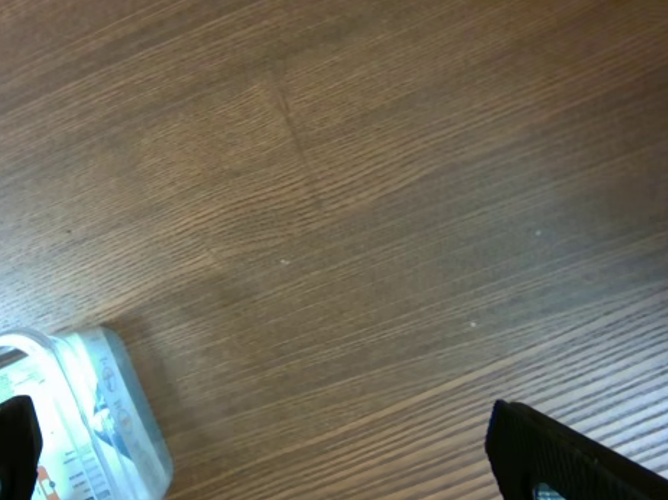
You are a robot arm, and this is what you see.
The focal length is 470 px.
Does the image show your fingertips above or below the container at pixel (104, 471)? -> above
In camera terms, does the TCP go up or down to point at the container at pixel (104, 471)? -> down
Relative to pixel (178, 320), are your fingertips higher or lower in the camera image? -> lower
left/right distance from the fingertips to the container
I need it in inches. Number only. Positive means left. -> 3.6
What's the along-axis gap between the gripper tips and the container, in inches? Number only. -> 4.2
